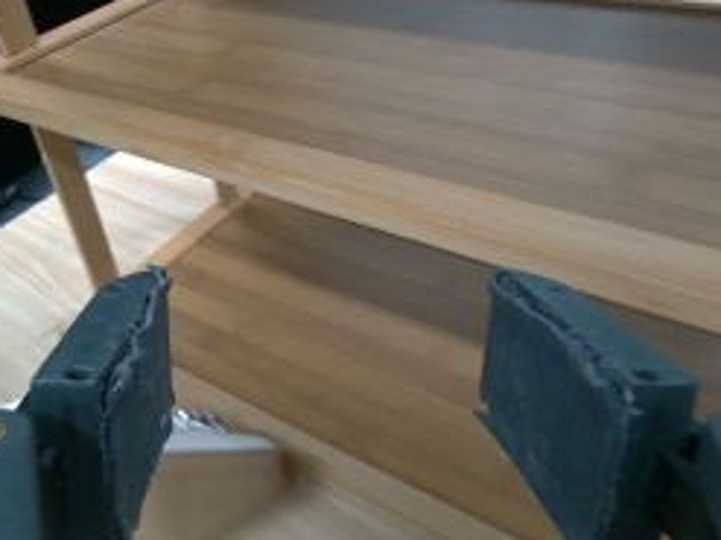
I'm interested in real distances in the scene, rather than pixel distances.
Question: How much is the distance from the point at [430, 80] to the point at [223, 1]?
Answer: 17.7 cm

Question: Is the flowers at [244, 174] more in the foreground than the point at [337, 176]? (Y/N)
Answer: no flowers in view

Question: Give the pixel coordinates of a three-tier wooden rack.
Answer: [532, 86]

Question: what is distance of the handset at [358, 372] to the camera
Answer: not found

